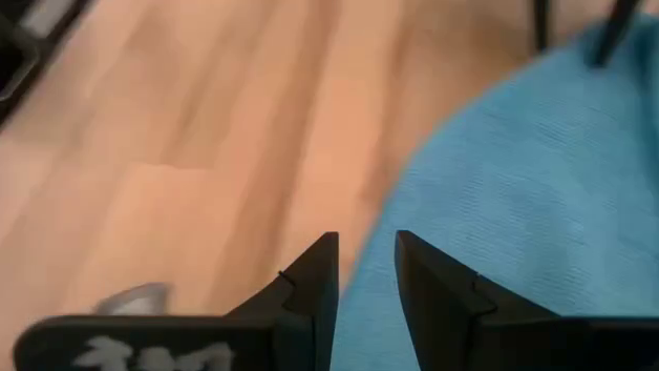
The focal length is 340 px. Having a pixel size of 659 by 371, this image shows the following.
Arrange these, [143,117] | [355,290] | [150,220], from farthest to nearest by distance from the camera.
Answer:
[143,117] > [150,220] > [355,290]

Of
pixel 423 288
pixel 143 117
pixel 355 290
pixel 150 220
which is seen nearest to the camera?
pixel 423 288

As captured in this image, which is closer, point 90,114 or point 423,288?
point 423,288

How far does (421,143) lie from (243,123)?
9.8 cm

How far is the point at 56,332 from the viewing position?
0.034 meters

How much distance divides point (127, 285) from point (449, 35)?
0.736ft

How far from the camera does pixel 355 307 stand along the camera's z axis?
5.58 inches

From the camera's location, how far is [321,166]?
6.93 inches

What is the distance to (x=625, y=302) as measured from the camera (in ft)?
0.433

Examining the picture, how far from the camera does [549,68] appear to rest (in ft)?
0.602

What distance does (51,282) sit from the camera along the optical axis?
16.0 cm

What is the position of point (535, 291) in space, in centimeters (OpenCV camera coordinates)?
(8.5, 4.3, 13.7)

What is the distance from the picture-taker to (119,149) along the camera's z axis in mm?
191

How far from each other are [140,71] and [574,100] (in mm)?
253

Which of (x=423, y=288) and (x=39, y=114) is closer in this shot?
(x=423, y=288)

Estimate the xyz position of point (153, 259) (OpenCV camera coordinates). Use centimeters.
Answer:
(-8.3, 3.5, 16.1)

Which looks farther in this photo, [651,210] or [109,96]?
[109,96]

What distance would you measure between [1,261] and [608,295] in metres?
0.273

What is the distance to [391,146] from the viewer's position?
17.8 centimetres

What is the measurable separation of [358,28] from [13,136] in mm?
218

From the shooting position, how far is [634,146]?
0.161 metres

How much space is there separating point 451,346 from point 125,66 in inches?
9.58

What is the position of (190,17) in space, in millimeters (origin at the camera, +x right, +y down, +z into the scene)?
(-96, -116, 236)
